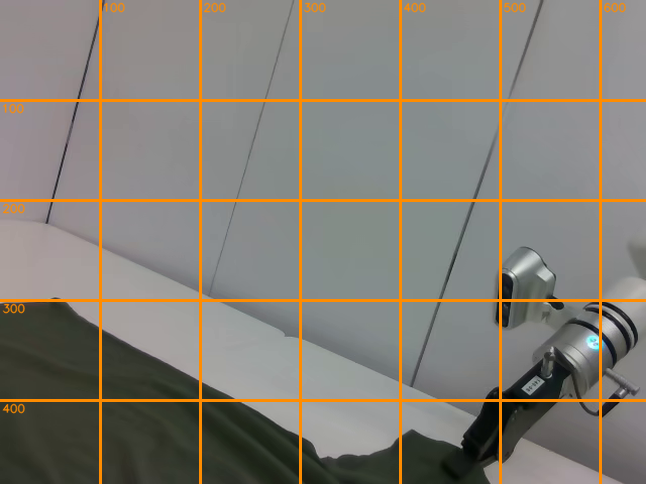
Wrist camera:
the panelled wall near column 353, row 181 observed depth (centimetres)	94.3
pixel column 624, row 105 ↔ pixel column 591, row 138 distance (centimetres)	5.6
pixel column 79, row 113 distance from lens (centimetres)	113.1
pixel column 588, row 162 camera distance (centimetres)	81.5
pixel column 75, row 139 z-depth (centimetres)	113.7
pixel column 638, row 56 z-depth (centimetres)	79.6
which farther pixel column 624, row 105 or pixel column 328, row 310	pixel column 328, row 310
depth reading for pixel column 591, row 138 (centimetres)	81.5
